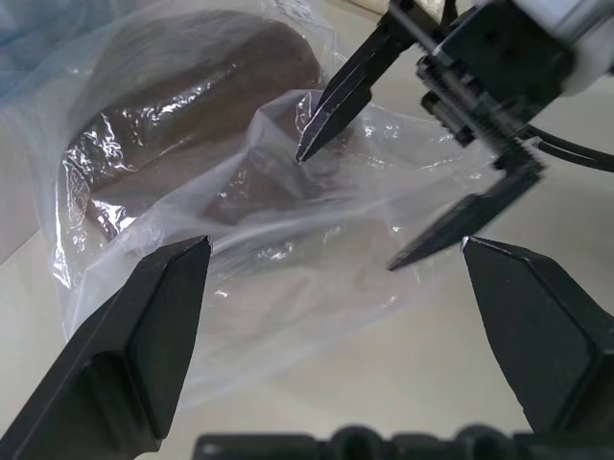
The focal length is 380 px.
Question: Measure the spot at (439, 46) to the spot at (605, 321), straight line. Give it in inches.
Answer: 4.2

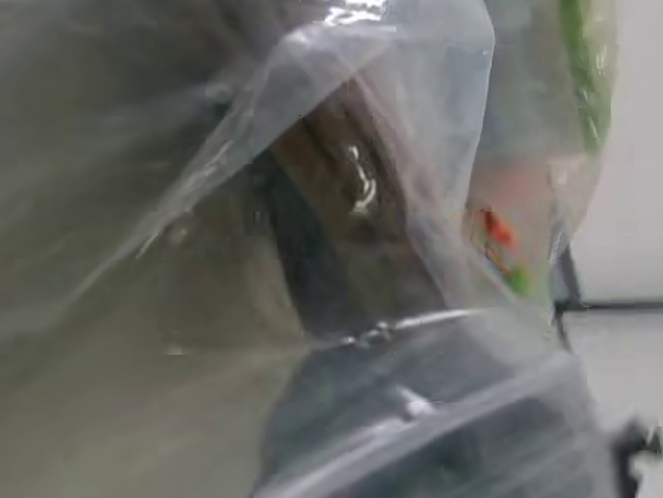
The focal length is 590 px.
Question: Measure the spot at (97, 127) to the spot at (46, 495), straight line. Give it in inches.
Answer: 3.1

